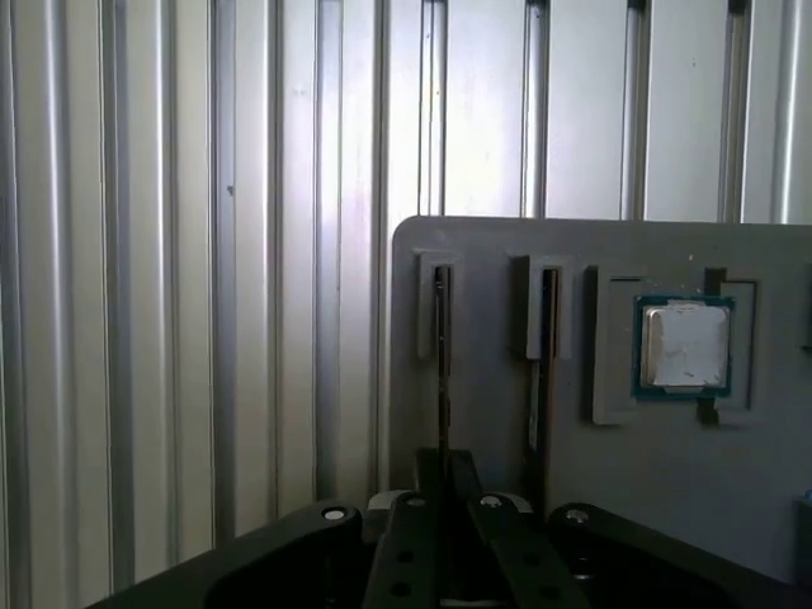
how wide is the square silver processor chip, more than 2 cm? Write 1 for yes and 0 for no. 1
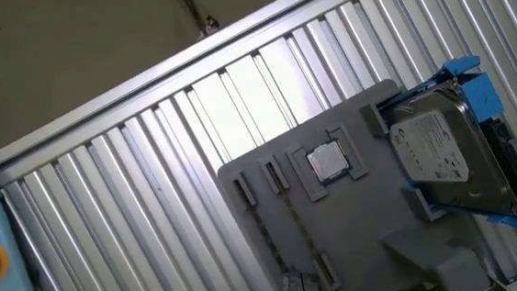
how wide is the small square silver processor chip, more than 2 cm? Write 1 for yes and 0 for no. 1
